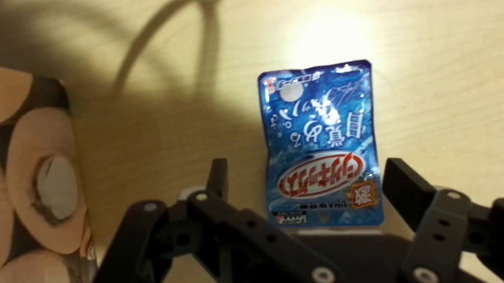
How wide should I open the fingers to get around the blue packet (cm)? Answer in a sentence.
A gripper closing on the blue packet needs an opening of about 7.8 cm.
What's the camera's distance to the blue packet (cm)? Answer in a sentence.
The depth of the blue packet is 21.4 cm.
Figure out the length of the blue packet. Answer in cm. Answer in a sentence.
The longest side of the blue packet is approximately 12.0 cm.
